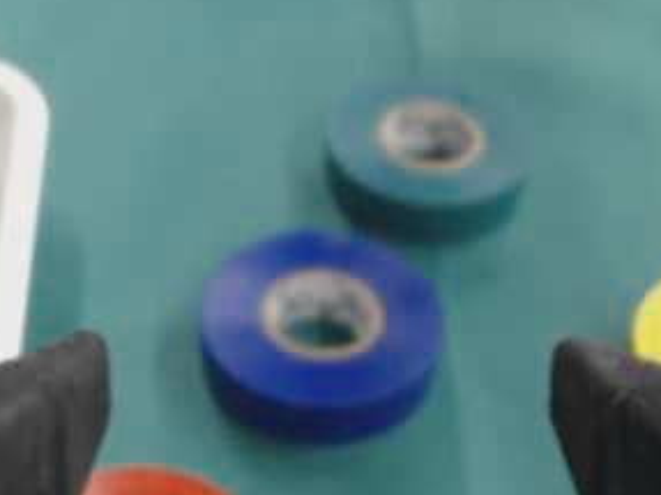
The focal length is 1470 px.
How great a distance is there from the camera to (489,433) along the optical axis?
44.3cm

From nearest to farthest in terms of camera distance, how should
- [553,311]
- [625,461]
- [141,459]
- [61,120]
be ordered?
[625,461] < [141,459] < [553,311] < [61,120]

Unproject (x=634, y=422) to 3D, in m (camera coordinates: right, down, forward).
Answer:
(0.028, 0.016, 0.135)

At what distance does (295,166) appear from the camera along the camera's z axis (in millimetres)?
525

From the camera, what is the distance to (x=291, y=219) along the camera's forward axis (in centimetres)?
50.4

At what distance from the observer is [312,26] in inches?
23.14

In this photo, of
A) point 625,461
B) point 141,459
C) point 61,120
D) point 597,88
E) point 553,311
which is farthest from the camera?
point 597,88

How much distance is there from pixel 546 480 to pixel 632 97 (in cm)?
19.5

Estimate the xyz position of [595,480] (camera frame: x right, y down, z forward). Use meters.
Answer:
(0.027, 0.024, 0.152)

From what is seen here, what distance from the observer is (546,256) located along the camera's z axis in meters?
0.502

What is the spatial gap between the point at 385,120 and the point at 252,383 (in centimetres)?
13.5

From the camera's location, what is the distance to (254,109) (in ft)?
1.794

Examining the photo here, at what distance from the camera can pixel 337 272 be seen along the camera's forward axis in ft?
1.514

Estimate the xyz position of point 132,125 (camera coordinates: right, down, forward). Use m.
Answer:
(-0.072, -0.044, 0.534)

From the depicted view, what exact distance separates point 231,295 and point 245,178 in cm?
7.7

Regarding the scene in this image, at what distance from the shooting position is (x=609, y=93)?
1.879ft

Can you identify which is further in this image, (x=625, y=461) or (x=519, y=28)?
(x=519, y=28)

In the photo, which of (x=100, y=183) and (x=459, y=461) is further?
(x=100, y=183)

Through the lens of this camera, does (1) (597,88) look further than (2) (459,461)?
Yes

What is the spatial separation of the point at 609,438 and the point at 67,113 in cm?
41.4

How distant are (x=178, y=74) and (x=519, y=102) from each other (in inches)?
5.11

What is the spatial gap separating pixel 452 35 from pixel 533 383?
0.604 feet

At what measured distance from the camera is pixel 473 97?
53.5 cm
